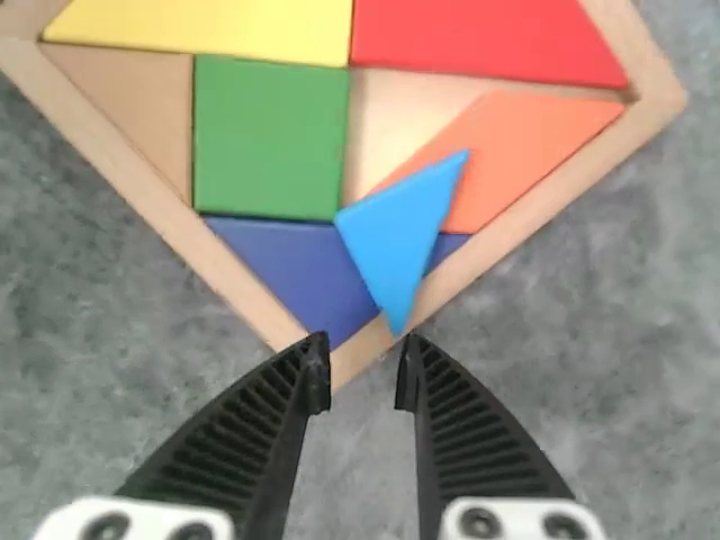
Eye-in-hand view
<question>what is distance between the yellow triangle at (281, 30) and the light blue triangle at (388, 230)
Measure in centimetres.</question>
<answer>5.2 cm</answer>
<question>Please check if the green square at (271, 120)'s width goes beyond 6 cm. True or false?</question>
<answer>false</answer>
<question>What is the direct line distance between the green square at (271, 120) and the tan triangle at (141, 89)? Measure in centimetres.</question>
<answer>3.1 cm</answer>
